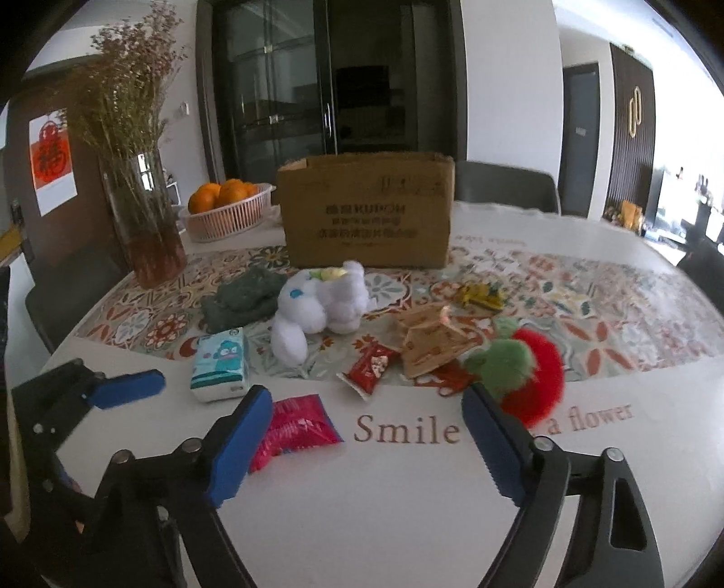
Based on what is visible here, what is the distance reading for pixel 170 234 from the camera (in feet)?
1.355

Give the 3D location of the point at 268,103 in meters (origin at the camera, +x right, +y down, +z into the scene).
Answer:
(-0.590, -1.249, 1.256)

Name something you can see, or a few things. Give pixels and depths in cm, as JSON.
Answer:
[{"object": "patterned runner", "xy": [588, 312], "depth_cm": 29.0}, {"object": "table", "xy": [407, 520], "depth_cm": 14.2}, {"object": "folded green cloth", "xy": [245, 299], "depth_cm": 31.3}, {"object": "white plush toy", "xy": [317, 312], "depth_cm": 25.4}, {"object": "tissue pack", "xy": [221, 364], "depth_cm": 22.2}, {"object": "open cardboard box", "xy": [367, 213], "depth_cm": 34.4}]

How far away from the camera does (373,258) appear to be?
0.385 m

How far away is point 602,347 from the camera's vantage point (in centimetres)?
24.0

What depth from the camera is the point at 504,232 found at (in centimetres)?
50.2

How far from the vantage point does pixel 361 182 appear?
1.045ft

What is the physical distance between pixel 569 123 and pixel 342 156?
372.9 centimetres

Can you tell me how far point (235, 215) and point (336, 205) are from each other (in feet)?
1.089

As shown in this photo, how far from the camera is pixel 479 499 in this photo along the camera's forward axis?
14.6cm

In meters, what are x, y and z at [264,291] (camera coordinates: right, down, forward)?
(-0.122, -0.024, 0.320)

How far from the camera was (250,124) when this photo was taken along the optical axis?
1.339m

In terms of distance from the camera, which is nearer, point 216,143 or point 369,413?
point 369,413

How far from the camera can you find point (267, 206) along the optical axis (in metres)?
0.630

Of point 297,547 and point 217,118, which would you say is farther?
point 217,118

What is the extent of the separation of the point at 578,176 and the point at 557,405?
3383mm

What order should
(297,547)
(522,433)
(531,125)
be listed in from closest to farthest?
(522,433) < (297,547) < (531,125)

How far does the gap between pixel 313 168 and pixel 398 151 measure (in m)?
1.457
